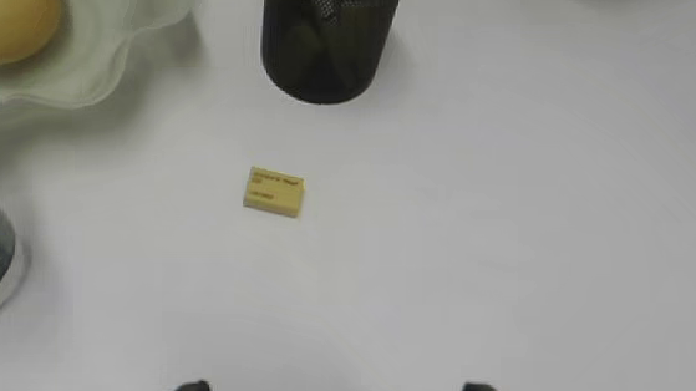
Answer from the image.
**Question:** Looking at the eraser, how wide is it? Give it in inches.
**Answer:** 1.3 inches

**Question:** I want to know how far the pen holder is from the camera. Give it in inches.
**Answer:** 13.3 inches

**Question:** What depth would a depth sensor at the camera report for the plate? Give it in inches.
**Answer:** 13.3 inches

